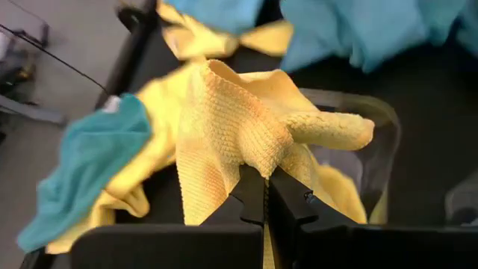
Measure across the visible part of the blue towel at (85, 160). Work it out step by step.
Real size ≈ 28.1 cm
Edge pixels: (18, 243), (137, 98)
Size in pixels = √((137 − 18)² + (243 − 98)²) = 188 px
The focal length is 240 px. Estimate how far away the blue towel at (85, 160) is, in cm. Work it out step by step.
Depth = focal length × real size / size in pixels = 240 × 28.1 / 188 = 35.9 cm
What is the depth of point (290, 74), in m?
0.367
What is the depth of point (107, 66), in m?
1.842
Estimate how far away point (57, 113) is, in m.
1.755
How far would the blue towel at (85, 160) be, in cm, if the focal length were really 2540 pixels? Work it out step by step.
Depth = focal length × real size / size in pixels = 2540 × 28.1 / 188 = 379.6 cm
